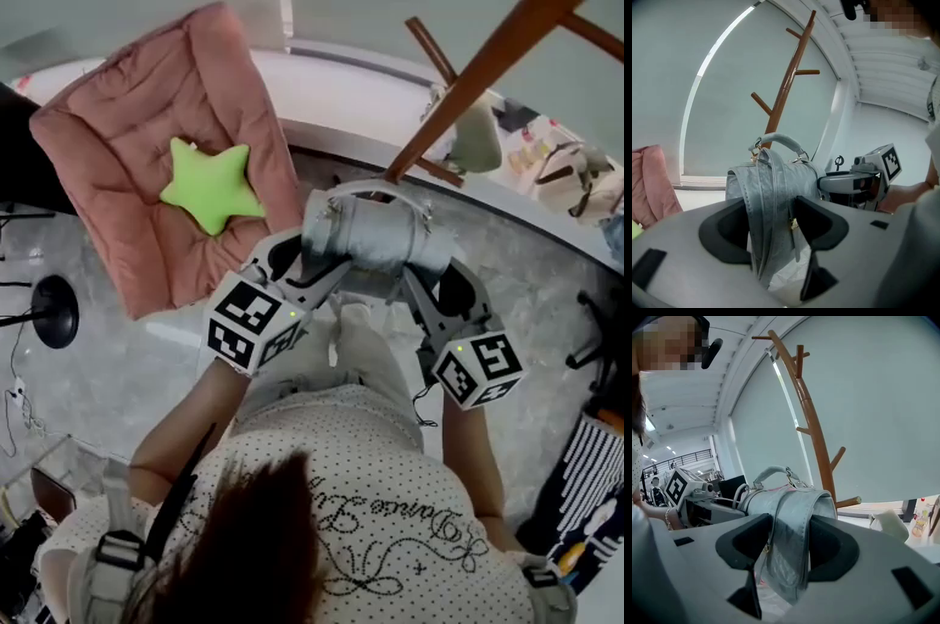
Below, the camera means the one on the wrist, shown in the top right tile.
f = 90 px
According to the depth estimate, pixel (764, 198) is 2.9 in from the camera.
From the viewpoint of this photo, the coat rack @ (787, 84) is 9.8 in away.
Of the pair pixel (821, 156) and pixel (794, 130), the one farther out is pixel (821, 156).
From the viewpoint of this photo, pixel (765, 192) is 3.0 in away.
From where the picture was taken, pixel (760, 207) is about 2.8 in away.
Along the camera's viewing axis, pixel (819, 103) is 47.5 in out.
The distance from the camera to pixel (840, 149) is 73.9 in.
